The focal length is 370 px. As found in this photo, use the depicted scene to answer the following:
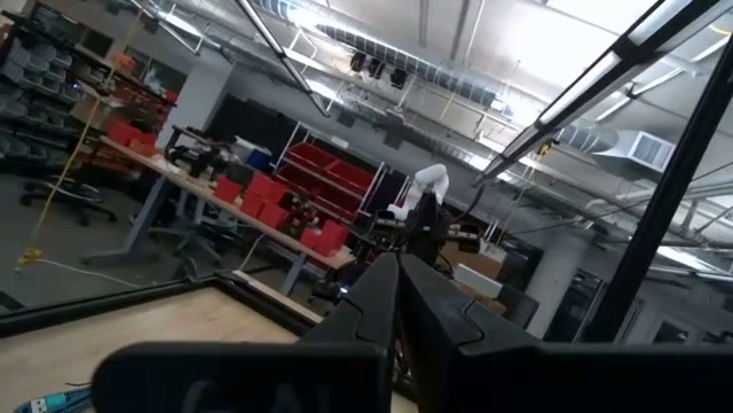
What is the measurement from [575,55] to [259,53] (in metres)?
3.659

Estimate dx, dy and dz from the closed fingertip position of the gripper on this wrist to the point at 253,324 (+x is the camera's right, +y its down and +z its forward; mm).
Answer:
(-233, 201, 604)

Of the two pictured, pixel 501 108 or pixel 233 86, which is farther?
pixel 233 86

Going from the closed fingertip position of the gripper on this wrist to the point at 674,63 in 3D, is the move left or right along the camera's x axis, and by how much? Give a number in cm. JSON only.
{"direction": "right", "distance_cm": 202.7}

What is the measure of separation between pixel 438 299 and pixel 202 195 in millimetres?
2597

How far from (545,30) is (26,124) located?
4.477 meters

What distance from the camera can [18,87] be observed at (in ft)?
10.456

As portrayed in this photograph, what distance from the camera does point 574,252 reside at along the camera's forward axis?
4805 millimetres

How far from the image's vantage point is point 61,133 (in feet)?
11.426

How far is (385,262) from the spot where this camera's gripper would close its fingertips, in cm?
1.4

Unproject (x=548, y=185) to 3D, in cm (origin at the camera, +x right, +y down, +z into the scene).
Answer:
(217.5, -30.0, 449.2)

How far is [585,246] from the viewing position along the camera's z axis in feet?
15.790

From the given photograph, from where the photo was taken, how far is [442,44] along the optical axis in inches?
137.58

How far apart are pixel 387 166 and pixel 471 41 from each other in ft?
6.590

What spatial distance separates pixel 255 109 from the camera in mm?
5014

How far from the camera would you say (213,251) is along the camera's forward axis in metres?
4.021

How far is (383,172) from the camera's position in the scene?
4.934 metres

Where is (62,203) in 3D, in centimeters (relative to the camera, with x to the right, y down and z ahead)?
(-269.8, -5.6, 322.6)

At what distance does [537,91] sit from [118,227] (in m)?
4.086

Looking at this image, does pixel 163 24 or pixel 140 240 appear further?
pixel 163 24

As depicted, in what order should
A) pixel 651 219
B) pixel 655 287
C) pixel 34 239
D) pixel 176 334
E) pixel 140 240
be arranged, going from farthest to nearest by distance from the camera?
pixel 655 287, pixel 140 240, pixel 34 239, pixel 651 219, pixel 176 334

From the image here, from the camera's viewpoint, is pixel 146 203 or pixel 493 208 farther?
pixel 493 208

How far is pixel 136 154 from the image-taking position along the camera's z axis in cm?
253.9

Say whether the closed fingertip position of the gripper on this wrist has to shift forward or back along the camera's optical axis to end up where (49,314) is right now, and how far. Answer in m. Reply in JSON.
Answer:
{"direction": "forward", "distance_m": 0.324}

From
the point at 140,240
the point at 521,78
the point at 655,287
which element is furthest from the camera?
the point at 655,287

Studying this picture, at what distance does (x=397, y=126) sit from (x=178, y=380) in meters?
4.826

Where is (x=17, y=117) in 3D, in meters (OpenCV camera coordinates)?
(-3.070, -0.806, 3.210)
